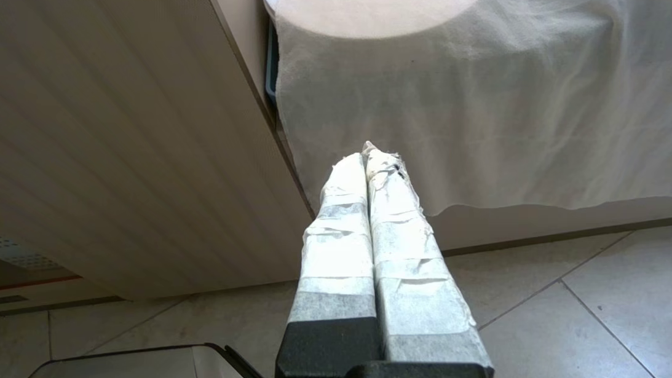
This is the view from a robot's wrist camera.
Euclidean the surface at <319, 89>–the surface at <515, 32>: 19.8 cm
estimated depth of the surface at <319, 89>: 39.0 cm
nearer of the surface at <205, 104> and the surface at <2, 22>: the surface at <2, 22>
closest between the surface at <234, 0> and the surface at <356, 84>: the surface at <234, 0>
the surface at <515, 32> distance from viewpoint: 38.0 cm
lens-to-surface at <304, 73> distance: 38.1 cm
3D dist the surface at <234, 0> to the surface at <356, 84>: 13.3 cm
